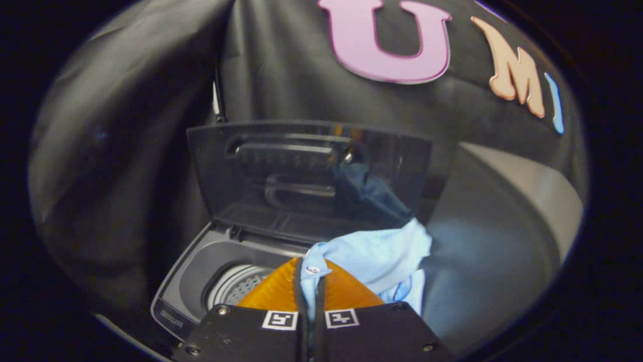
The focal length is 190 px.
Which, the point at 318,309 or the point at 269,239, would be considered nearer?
the point at 318,309

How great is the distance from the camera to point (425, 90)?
303 millimetres

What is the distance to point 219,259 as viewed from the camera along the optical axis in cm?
29.3

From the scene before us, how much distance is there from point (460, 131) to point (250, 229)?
19.32 inches

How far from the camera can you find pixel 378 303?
0.246 feet

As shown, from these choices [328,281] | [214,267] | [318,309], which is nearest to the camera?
[318,309]

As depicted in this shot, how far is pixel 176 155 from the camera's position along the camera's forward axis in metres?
0.33

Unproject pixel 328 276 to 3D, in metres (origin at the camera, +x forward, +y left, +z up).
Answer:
(0.109, -0.005, -0.070)

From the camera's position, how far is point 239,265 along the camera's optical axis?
312 millimetres

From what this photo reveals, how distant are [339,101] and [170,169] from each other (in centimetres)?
39.8

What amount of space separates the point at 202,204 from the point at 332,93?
42.6cm

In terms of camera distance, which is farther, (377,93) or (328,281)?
(377,93)

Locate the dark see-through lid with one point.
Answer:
(308, 170)

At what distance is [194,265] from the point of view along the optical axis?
247 millimetres

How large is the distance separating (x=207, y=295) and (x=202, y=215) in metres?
0.23

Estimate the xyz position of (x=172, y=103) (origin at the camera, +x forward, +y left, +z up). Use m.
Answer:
(0.265, 0.297, 0.184)

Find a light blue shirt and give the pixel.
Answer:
[384,258]

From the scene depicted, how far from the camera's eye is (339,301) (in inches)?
3.13

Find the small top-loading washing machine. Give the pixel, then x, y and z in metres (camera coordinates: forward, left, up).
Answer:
(185, 293), at (0.199, 0.224, -0.216)

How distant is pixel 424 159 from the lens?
7.73 inches
